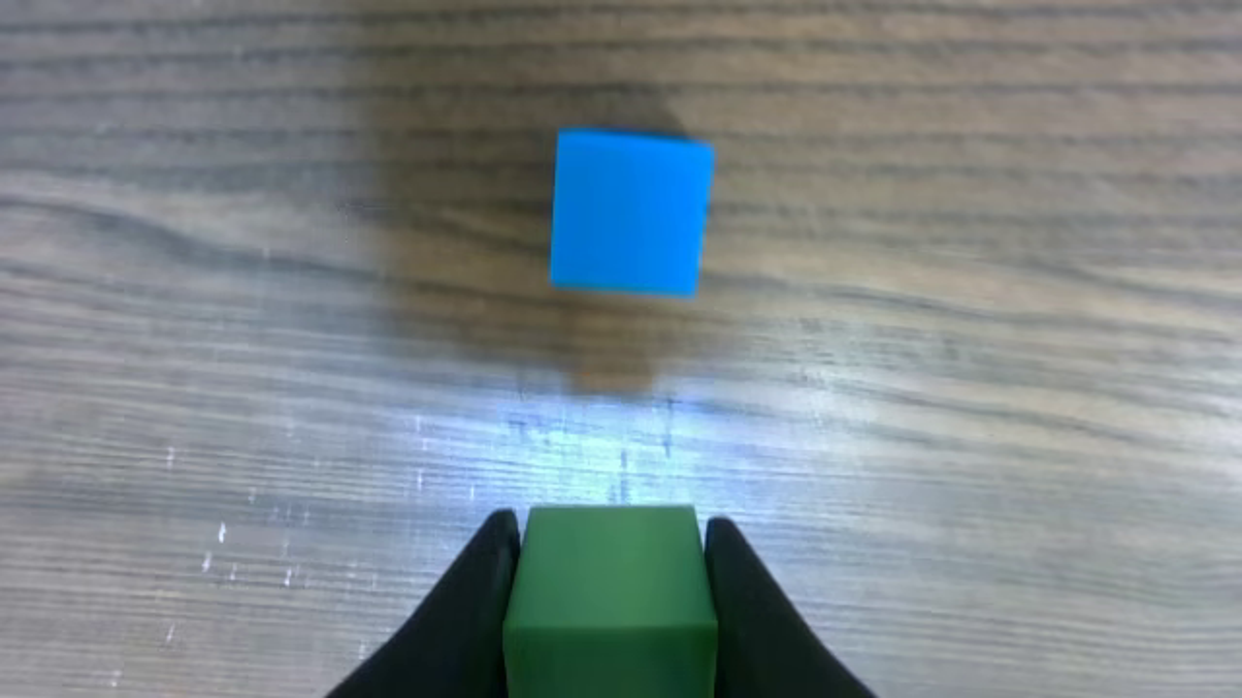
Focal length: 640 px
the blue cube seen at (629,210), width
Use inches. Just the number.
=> 1.0
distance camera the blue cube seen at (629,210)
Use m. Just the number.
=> 0.106
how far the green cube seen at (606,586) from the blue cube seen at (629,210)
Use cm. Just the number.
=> 6.0
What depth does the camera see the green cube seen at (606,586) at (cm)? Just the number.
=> 8.0
